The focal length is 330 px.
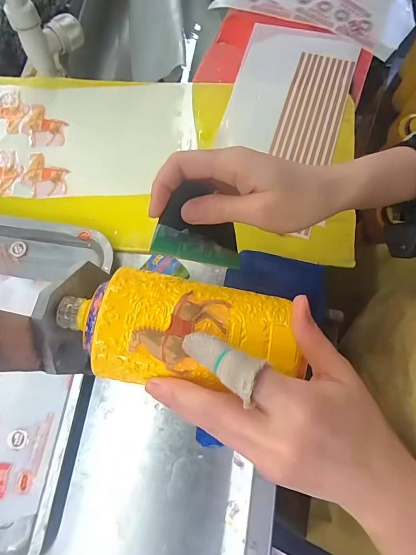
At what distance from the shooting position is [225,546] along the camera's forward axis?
30.9cm

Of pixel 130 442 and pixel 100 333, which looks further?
pixel 130 442

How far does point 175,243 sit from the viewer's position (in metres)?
0.24

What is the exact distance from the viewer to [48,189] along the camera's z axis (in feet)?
1.40

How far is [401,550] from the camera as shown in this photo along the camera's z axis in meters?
0.20

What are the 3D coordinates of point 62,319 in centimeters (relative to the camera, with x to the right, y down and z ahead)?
(-11.4, 3.2, 26.2)

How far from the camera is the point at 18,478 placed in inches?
13.34

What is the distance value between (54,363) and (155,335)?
0.10 metres

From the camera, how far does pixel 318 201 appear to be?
0.23 metres

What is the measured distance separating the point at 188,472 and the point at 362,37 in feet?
1.93

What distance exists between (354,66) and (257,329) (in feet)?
1.35

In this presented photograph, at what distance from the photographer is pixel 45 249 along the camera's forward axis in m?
0.40

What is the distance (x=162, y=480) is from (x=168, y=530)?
0.04 m

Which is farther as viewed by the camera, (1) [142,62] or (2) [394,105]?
(2) [394,105]

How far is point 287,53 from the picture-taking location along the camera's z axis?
455 millimetres

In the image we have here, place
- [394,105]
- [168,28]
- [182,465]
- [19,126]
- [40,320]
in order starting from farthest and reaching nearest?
[394,105] → [168,28] → [19,126] → [182,465] → [40,320]

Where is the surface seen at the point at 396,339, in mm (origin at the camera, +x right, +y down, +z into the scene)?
(172, 56, 298)

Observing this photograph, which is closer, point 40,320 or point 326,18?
point 40,320

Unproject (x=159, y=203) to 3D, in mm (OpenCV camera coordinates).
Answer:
(-35, -54, 239)

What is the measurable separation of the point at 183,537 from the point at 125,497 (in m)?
0.07

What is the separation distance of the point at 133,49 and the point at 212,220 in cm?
53.9

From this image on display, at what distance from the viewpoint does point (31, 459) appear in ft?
1.12

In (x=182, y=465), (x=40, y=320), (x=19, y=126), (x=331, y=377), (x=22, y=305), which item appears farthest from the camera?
(x=19, y=126)
